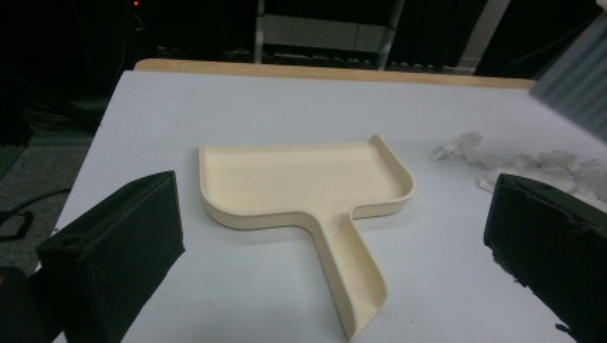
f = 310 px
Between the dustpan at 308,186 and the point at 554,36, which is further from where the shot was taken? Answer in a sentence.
Of the point at 554,36 and the dustpan at 308,186, the one farther from the camera is the point at 554,36.
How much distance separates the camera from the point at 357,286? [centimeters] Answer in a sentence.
The distance between the lens and the point at 357,286 is 19.5 centimeters.
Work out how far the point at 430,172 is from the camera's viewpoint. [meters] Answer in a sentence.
In camera coordinates, the point at 430,172 has a depth of 0.307 meters.
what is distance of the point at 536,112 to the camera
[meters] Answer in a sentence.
The distance between the lens and the point at 536,112 is 0.479 meters.
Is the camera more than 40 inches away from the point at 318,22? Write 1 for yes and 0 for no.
1
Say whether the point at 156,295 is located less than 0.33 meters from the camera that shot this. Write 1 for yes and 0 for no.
1
